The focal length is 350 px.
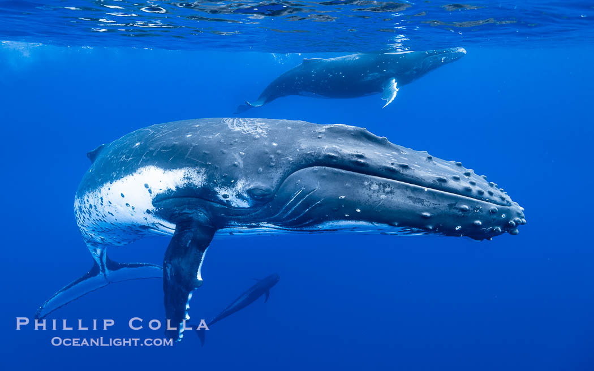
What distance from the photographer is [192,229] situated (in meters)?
4.45

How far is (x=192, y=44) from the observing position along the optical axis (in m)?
25.3

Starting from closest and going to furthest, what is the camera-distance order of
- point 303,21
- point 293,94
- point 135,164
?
point 135,164 < point 303,21 < point 293,94

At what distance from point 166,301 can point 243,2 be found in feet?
38.7

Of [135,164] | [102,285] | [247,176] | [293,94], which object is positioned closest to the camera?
[247,176]

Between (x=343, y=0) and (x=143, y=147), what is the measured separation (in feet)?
33.2

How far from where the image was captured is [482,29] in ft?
62.5

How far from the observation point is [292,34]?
19328 mm

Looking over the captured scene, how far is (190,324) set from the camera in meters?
14.2

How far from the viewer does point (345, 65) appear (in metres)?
15.9

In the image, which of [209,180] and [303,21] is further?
[303,21]

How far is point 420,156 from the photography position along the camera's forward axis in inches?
164

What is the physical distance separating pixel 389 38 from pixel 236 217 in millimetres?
17898

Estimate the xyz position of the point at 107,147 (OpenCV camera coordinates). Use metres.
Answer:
(-3.76, -0.76, 6.90)

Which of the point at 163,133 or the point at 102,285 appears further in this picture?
the point at 102,285

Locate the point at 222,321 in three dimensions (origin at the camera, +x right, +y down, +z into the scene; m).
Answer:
(-3.77, 6.84, 17.48)

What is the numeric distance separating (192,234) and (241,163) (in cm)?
110

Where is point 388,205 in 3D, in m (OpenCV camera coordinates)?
(0.93, 0.20, 3.51)

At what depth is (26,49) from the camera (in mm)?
34406

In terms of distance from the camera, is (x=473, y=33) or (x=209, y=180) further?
(x=473, y=33)

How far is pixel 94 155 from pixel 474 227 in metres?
7.76

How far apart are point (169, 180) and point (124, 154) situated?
147 cm

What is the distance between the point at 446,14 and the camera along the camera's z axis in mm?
14906
